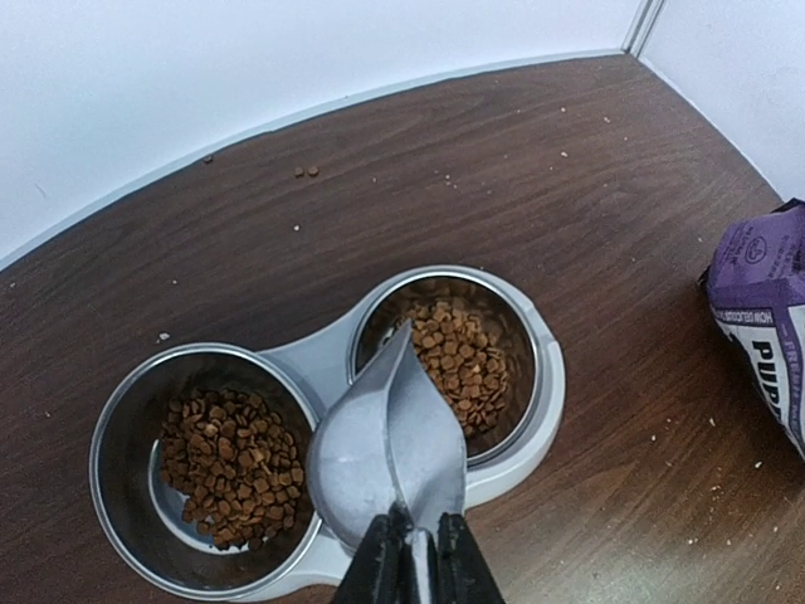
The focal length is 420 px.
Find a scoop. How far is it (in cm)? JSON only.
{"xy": [386, 447], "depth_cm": 10.1}
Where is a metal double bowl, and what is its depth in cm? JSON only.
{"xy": [315, 368], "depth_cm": 23.4}
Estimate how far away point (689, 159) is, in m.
0.44
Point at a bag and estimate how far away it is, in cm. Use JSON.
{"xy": [752, 282], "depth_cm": 21.9}
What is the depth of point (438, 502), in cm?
10.1
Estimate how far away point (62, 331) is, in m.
0.28
